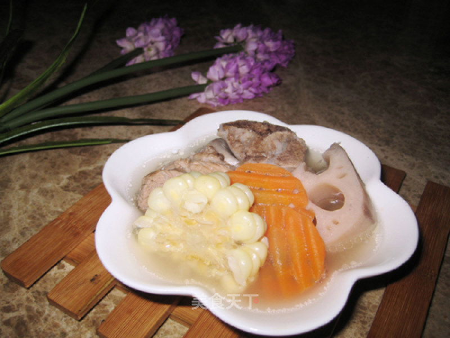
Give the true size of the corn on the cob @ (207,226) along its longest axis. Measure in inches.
1.9 inches

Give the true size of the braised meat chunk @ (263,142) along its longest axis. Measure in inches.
1.6 inches

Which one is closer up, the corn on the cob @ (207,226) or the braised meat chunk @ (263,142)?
The corn on the cob

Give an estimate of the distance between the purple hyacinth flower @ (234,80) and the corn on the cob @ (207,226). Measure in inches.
5.3 inches

